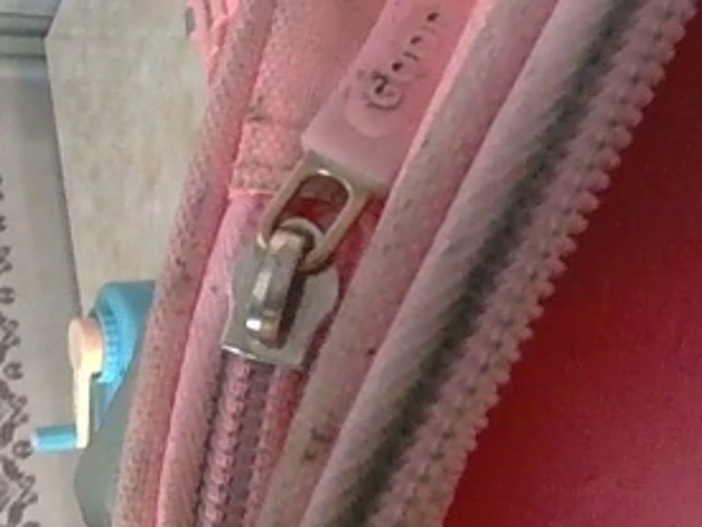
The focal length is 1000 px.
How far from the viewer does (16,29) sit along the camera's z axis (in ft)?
2.615

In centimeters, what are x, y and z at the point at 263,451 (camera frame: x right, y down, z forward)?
(-0.8, 1.7, 9.0)

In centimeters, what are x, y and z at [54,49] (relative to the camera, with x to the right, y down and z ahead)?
(-22.6, -16.3, 74.0)

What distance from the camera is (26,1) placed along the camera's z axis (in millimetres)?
782

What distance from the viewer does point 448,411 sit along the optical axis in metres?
0.074

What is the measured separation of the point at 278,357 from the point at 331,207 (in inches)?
0.67

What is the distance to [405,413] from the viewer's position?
2.89 inches

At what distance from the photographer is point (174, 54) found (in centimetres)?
53.6

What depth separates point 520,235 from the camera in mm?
75

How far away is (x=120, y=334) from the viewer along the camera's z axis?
0.432 meters

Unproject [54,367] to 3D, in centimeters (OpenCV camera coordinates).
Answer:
(-23.1, 8.1, 75.2)

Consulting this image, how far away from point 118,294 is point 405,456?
14.94 inches

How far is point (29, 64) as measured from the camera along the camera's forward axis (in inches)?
31.74

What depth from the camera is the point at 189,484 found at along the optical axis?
0.299 feet
